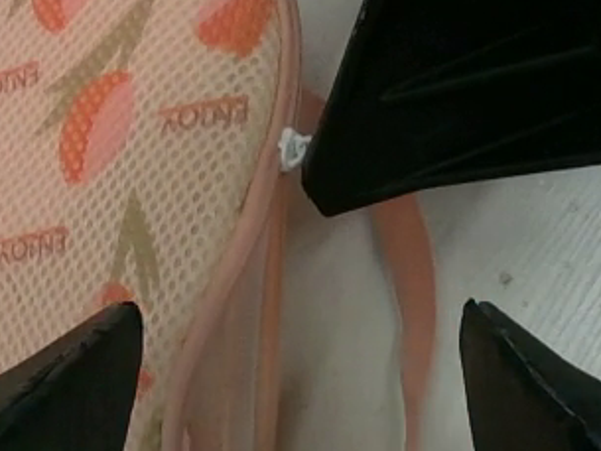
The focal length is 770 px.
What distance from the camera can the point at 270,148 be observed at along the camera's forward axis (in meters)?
0.182

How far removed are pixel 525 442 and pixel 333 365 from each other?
0.151m

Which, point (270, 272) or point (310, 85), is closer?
point (270, 272)

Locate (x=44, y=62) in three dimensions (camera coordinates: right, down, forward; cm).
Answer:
(-6.8, -4.4, 20.8)

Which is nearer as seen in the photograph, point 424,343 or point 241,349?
point 241,349

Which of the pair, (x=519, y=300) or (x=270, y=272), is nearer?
(x=270, y=272)

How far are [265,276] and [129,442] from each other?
50 millimetres

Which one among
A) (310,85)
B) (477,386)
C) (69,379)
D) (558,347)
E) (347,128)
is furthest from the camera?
(310,85)

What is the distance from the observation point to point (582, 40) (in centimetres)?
13.6

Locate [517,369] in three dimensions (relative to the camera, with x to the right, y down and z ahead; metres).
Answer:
(0.030, 0.020, 0.105)

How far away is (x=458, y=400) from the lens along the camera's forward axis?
0.243m

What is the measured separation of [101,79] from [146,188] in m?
0.033

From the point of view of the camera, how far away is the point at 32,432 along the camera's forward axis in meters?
0.095

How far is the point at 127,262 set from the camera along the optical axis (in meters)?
0.187

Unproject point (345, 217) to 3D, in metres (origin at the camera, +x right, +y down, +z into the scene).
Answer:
(0.015, -0.003, 0.254)

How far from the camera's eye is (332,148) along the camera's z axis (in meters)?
0.173

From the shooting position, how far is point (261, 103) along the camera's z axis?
0.597ft

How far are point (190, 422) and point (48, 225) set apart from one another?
6.1 cm

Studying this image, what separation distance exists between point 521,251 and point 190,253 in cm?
11.6

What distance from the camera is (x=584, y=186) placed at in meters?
0.244

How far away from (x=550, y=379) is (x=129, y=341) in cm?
7.5

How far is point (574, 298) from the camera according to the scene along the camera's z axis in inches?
9.48

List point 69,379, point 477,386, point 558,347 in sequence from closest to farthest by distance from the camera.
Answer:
point 69,379 < point 477,386 < point 558,347
